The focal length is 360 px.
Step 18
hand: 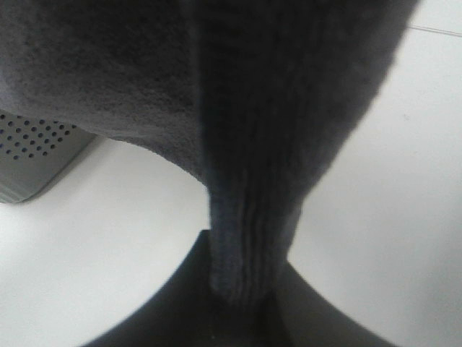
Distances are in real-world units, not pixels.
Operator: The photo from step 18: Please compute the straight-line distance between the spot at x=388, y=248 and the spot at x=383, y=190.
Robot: 1.8 in
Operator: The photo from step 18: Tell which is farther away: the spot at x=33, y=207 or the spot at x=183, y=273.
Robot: the spot at x=33, y=207
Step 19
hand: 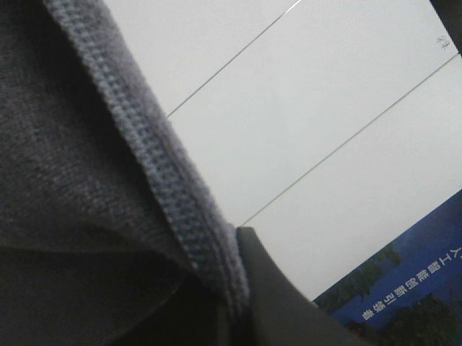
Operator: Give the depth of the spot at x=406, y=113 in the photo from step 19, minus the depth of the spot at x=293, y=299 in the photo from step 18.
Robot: 22.6 in
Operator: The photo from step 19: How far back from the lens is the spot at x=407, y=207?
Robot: 27.5 in
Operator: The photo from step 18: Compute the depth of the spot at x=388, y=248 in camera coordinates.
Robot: 10.6 in
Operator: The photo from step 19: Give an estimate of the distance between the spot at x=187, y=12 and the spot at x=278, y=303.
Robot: 24.8 in
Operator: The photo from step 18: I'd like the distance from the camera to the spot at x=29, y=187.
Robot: 14.6 in
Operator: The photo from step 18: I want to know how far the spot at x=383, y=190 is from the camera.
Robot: 11.4 in
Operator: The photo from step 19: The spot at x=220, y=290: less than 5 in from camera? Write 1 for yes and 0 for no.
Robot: 1
